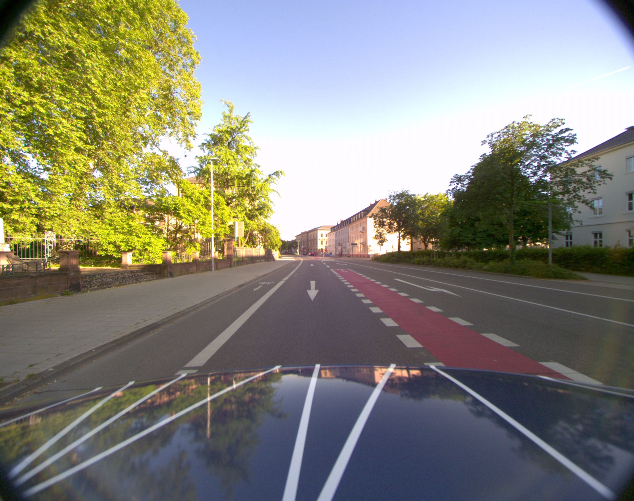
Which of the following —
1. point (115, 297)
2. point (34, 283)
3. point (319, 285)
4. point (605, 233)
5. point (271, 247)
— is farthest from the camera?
point (271, 247)

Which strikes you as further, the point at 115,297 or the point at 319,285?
the point at 319,285

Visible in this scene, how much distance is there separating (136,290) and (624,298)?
1804cm

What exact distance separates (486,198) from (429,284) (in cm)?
925

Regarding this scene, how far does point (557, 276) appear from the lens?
12.4 metres

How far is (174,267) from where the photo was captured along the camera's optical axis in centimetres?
1282

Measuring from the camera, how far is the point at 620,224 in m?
25.0

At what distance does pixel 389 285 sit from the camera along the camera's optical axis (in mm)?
10482

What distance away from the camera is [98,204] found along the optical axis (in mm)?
27520

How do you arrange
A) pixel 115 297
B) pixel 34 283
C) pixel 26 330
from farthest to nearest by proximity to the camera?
pixel 115 297 → pixel 34 283 → pixel 26 330

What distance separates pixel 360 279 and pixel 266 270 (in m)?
10.2

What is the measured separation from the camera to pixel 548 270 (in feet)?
41.7

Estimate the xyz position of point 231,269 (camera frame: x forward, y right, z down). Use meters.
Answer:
(19.48, -7.57, 1.49)

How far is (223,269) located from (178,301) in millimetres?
12526

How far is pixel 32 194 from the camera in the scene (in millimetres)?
14934

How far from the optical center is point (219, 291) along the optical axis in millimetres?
9383

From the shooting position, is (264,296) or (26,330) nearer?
(26,330)

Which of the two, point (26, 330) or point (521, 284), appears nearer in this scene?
point (26, 330)

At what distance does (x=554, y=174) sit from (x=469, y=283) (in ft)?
32.6

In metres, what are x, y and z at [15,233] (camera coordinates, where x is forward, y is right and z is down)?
(14.80, -20.13, -1.27)

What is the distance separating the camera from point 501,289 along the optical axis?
9295mm

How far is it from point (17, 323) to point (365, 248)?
60.9 meters

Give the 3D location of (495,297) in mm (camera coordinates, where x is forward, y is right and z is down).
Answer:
(7665, 6104, 1534)
